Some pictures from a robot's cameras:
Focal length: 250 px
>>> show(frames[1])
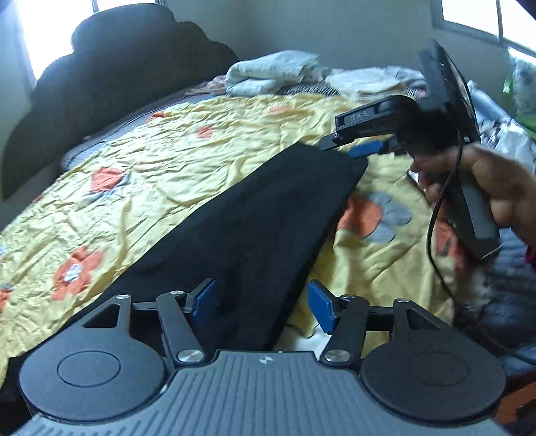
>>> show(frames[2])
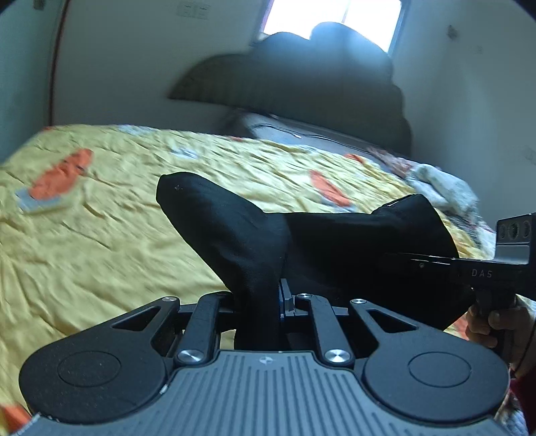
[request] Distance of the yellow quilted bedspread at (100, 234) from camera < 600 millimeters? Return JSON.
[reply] {"result": true}
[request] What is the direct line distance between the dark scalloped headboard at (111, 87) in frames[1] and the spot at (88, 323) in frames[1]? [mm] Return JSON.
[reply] {"result_mm": 1574}
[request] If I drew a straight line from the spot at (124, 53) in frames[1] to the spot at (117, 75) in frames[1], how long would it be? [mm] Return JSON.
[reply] {"result_mm": 157}
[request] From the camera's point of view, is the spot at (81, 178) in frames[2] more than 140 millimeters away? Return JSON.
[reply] {"result": true}
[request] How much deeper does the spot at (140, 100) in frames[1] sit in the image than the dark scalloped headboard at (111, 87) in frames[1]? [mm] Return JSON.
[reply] {"result_mm": 184}
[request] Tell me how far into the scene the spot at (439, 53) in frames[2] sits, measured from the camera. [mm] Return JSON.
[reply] {"result_mm": 1503}
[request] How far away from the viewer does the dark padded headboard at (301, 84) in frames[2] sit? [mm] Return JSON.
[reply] {"result_mm": 1330}
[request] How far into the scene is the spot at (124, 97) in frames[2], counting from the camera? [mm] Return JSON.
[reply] {"result_mm": 1083}
